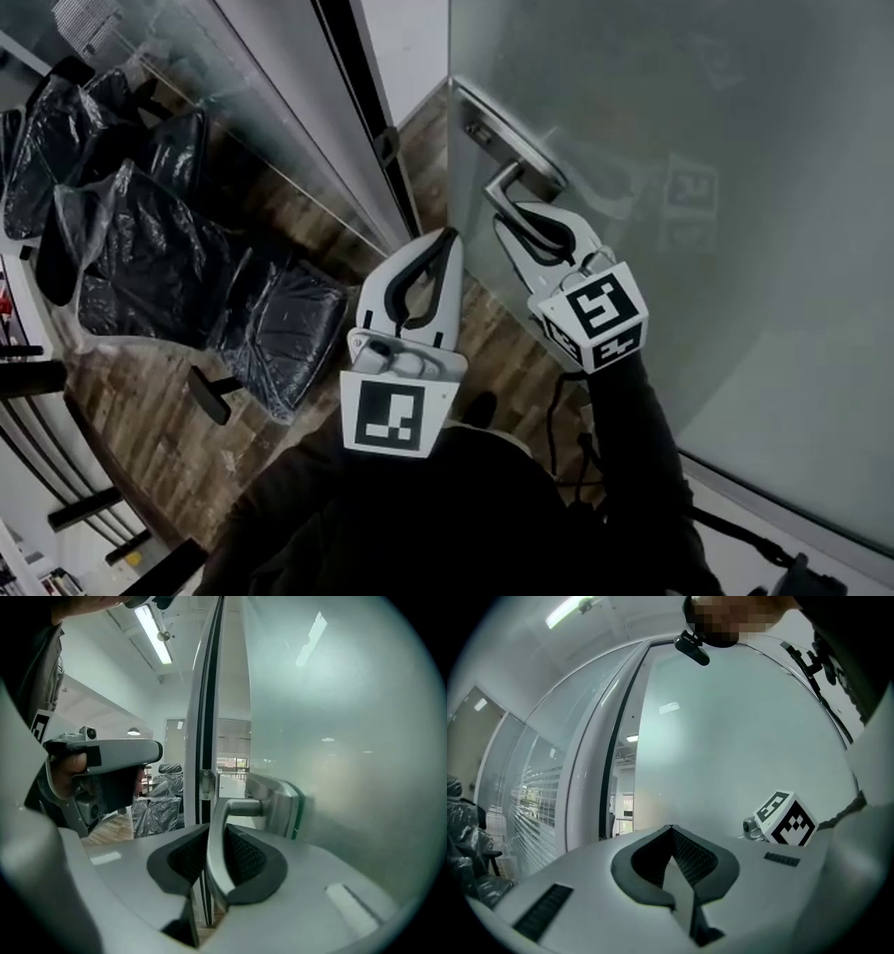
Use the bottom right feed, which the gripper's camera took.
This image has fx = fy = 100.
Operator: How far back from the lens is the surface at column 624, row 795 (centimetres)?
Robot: 452.7 cm
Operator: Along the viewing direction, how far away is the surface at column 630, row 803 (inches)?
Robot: 173.1 in
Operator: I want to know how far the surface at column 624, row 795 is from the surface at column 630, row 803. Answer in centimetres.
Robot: 50.2 cm
